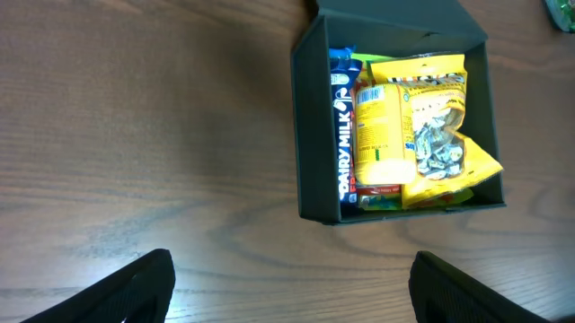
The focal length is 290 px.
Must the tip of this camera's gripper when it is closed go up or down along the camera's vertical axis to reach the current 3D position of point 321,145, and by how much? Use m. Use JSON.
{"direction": "up", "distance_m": 0.048}

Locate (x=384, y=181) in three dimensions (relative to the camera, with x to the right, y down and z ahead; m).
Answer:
(0.086, 0.018, 0.264)

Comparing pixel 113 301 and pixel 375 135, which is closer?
pixel 113 301

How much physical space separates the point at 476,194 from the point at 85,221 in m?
0.396

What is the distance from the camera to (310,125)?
282mm

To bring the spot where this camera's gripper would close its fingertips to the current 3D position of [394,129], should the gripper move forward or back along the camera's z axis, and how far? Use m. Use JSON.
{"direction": "forward", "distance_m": 0.165}

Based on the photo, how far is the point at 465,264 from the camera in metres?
0.373

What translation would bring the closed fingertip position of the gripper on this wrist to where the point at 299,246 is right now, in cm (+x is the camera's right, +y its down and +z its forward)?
(1.1, 5.4, 20.9)

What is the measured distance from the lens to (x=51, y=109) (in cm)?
24.7

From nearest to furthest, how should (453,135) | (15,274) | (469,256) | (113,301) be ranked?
(113,301) < (15,274) < (453,135) < (469,256)

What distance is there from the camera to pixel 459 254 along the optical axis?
37.1 centimetres

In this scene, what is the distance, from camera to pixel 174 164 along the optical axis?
0.274 meters

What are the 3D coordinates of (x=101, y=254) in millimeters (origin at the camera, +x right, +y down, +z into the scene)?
(-161, 79, 248)

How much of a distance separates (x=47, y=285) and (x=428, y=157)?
14.24 inches

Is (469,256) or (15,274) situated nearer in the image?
(15,274)

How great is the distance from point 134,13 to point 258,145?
17.2 cm

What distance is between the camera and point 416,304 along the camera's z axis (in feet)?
0.297

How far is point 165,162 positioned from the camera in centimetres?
27.2

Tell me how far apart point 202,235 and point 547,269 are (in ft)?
1.595

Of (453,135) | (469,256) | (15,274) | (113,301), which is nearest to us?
(113,301)

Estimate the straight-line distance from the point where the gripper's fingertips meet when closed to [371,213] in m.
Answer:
0.195

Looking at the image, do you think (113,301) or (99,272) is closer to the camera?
(113,301)

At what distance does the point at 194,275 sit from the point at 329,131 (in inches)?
7.11

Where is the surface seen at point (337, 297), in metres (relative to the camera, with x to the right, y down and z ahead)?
(0.051, 0.146, 0.312)

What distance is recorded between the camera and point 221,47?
30.0 cm

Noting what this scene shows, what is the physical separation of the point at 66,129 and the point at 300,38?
24.8 centimetres

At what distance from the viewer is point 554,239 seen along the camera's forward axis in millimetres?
431
